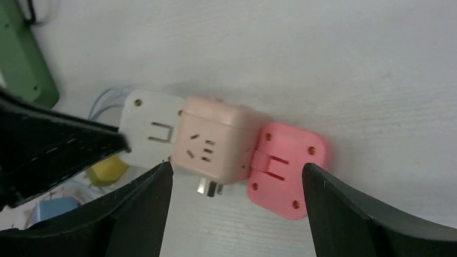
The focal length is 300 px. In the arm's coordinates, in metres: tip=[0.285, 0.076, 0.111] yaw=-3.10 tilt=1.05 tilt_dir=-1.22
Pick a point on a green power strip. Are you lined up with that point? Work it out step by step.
Green power strip: at (19, 62)
Spot straight below the gripper: (282, 167)
Gap right in the picture ~ -0.354 m
Gap up in the picture ~ 0.133 m
Picture right, in the arm's axes = (cos(yaw), sin(yaw)) = (cos(-3.10), sin(-3.10)) = (-0.999, -0.042)
Picture up, in the arm's axes = (-sin(yaw), cos(yaw)) = (0.042, -0.999)
Move = gap right * picture right + gap up * picture up = -0.354 * (-0.999, -0.042) + 0.133 * (0.042, -0.999) = (0.359, -0.118) m
New position = tip + move = (0.285, 0.076) + (0.359, -0.118) = (0.644, -0.042) m
Distance to move = sqrt(0.359**2 + (-0.118)**2) = 0.378 m
Lined up (within 0.02 m)? 0.378 >= 0.02, so no
